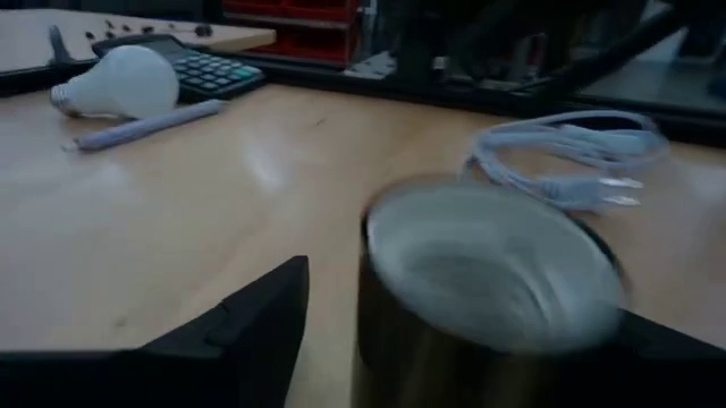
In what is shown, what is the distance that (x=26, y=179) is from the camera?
0.747 ft

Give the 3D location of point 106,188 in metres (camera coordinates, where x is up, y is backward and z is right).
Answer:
(0.011, -0.224, -0.160)

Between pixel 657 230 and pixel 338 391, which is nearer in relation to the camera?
pixel 338 391

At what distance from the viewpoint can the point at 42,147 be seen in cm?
27.1

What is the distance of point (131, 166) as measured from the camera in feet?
0.83

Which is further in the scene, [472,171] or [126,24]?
[126,24]

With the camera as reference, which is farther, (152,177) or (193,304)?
(152,177)

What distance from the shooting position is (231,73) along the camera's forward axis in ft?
1.41

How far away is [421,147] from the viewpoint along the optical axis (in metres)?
0.31

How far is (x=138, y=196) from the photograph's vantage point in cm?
21.8

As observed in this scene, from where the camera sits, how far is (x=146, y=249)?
17.6cm

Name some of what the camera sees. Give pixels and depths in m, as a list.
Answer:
- pen (142, 126): 0.297 m

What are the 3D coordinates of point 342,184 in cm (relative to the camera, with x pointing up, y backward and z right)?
(1.5, -24.8, -1.6)

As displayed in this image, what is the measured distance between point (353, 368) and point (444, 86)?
1.176 feet

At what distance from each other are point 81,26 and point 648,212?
3.619 feet

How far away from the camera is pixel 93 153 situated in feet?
0.88

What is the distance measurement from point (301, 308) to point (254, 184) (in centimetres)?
16.3

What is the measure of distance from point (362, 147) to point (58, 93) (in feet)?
0.88
